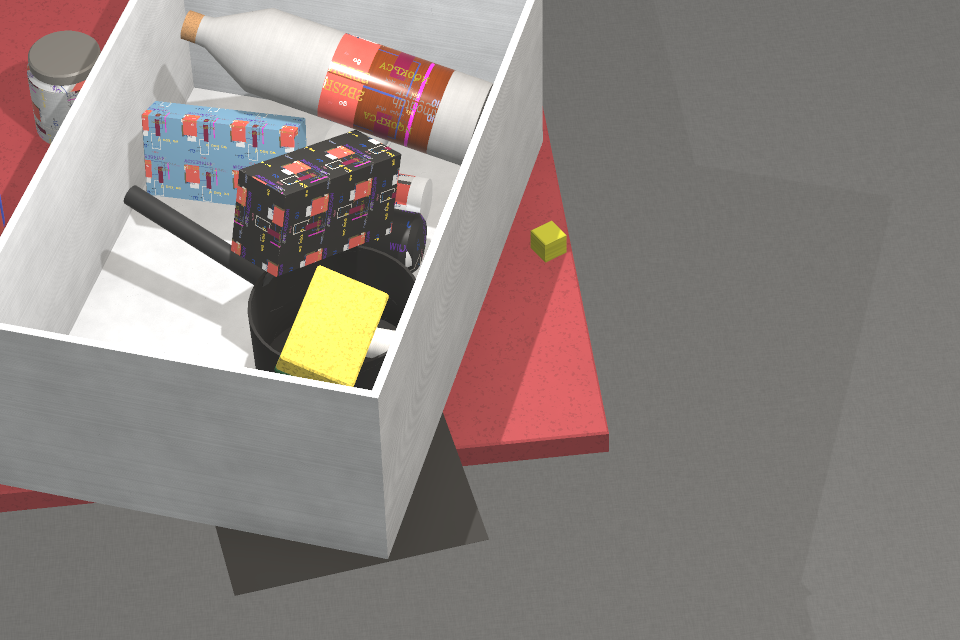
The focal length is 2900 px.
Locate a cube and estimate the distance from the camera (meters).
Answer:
(548, 241), 2.971 meters

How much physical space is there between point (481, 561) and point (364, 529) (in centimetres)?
108.7

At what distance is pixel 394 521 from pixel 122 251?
48.7 cm

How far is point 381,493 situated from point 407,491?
101mm

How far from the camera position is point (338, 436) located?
2606 millimetres

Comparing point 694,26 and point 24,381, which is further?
point 694,26

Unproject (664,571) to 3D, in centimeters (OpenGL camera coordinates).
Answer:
(23.8, -32.5, -374.8)

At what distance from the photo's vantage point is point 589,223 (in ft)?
13.81

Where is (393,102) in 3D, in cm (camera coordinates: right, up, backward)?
(-8.5, 21.3, -284.5)

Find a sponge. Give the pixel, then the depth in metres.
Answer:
(332, 329), 2.731 metres

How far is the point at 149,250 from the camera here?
9.861 ft

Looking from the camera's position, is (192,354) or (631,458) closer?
(192,354)

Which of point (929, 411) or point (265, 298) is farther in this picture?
point (929, 411)

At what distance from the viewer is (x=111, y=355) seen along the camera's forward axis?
2609mm

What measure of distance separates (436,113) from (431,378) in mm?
269

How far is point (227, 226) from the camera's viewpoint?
3.03 metres

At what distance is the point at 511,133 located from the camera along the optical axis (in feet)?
9.65

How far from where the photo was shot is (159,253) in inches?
118.20

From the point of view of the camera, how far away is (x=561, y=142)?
4.33 meters
